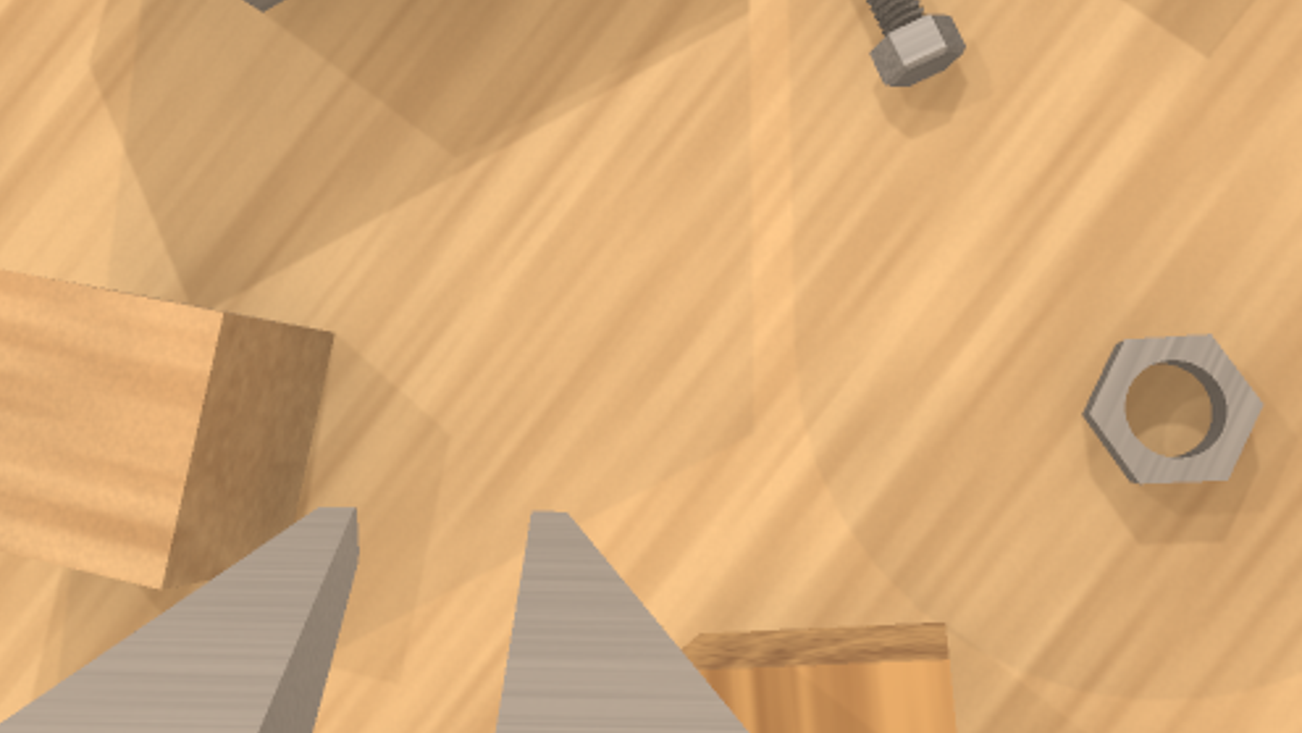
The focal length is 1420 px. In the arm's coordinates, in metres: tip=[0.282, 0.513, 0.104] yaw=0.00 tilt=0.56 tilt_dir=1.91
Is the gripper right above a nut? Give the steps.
Nut: at (1219, 390)
Going straight down, the gripper lands at: (551, 511)
Error right in the picture ≈ 0.078 m
Error up in the picture ≈ 0.016 m
Picture right, in the arm's axes = (cos(yaw), sin(yaw)) = (cos(0.00), sin(0.00)) = (1.000, 0.000)
Picture up, in the arm's axes = (-sin(yaw), cos(yaw)) = (0.000, 1.000)
Move = error right × picture right + error up × picture up = 0.078 × (1.000, 0.000) + 0.016 × (0.000, 1.000) = (0.078, 0.016) m
Target = tip + move = (0.282, 0.513) + (0.078, 0.016) = (0.360, 0.529) m
Distance to move = √(0.078² + 0.016²) = 0.080 m
Lined up (within 0.02 m)? 0.080 ≥ 0.02, so no
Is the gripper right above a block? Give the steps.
Block: at (124, 432)
Going straight down, the gripper lands at: (551, 511)
Error right in the picture ≈ -0.041 m
Error up in the picture ≈ 0.008 m
Picture right, in the arm's axes = (cos(yaw), sin(yaw)) = (cos(0.00), sin(0.00)) = (1.000, 0.000)
Picture up, in the arm's axes = (-sin(yaw), cos(yaw)) = (0.000, 1.000)
Move = error right × picture right + error up × picture up = -0.041 × (1.000, 0.000) + 0.008 × (0.000, 1.000) = (-0.041, 0.008) m
Target = tip + move = (0.282, 0.513) + (-0.041, 0.008) = (0.241, 0.521) m
Distance to move = √((-0.041)² + 0.008²) = 0.042 m
Lined up (within 0.02 m)? 0.042 ≥ 0.02, so no
